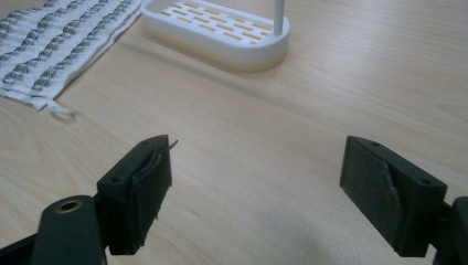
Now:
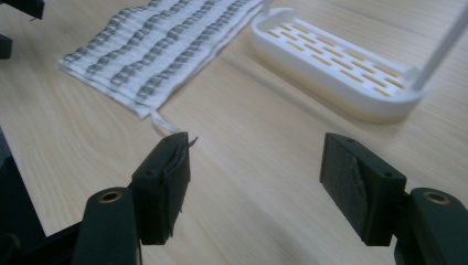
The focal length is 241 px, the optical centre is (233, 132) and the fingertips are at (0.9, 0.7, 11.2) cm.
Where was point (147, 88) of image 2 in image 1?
[43, 81]
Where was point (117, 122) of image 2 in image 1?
[12, 116]
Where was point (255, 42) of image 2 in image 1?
[148, 23]
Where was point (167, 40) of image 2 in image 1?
[64, 35]
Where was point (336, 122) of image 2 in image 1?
[224, 77]
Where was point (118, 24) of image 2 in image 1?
[9, 27]
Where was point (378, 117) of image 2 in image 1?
[254, 65]
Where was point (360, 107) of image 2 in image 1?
[238, 59]
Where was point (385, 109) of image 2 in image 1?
[256, 56]
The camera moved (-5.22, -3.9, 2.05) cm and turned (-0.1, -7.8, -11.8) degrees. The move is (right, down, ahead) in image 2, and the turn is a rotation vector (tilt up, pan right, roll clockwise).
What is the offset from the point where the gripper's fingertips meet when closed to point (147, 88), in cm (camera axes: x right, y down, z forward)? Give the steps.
In image 1: (43, 81)
Lens distortion: small
Corrected for the turn = (43, 81) rotated by (0.1, 7.8, 11.8) degrees = (104, 54)
Shift in x = 104 - 147 = -43 px
Pixels from centre = 104 - 233 = -129 px
Depth = (focal length * move right - pixels from centre * move ahead) / shift = (241 * (-5.22) - (-129) * 2.05) / (-43) = (-1258.02 - (-264.45)) / (-43) = -993.57 / (-43) = 23.1 cm
Right of the camera = (x - centre x) * depth / focal length = (147 - 233) * 23.1 / 241 = -8.2 cm
Down from the camera = (y - centre y) * depth / focal length = (88 - 132) * 23.1 / 241 = -4.2 cm
From the fingertips = (right, down, depth) - fingertips = (-8.2, -4.2, 23.1) - (0.9, 0.7, 11.2) = (-9.1, -4.9, 11.9) cm
Between the fingers? no
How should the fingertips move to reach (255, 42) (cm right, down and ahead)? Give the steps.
In image 1: (148, 23)
Lens distortion: small
Corrected for the turn = (148, 23) rotated by (0.1, 7.8, 11.8) degrees = (206, 15)
Shift in x = 206 - 255 = -49 px
Pixels from centre = 206 - 233 = -27 px
Depth = (focal length * move right - pixels from centre * move ahead) / shift = (241 * (-5.22) - (-27) * 2.05) / (-49) = (-1258.02 - (-55.35)) / (-49) = -1202.67 / (-49) = 24.5 cm
Right of the camera = (x - centre x) * depth / focal length = (255 - 233) * 24.5 / 241 = 2.2 cm
Down from the camera = (y - centre y) * depth / focal length = (42 - 132) * 24.5 / 241 = -9.1 cm
From the fingertips = (right, down, depth) - fingertips = (2.2, -9.1, 24.5) - (0.9, 0.7, 11.2) = (1.3, -9.8, 13.3) cm
Between the fingers? no
